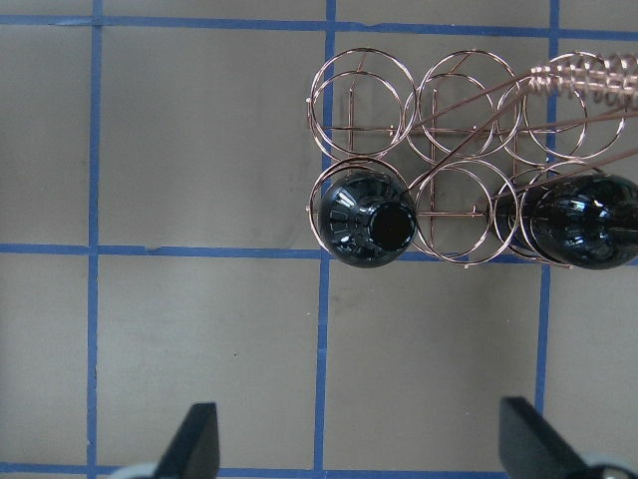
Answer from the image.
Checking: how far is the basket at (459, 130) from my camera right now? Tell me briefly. About 19.1 inches from the camera.
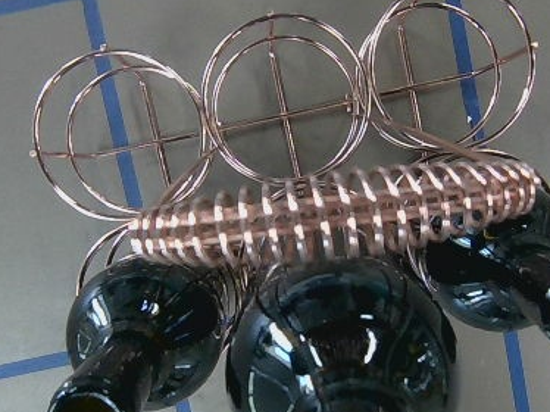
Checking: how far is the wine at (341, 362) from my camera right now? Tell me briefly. About 7.1 inches from the camera.
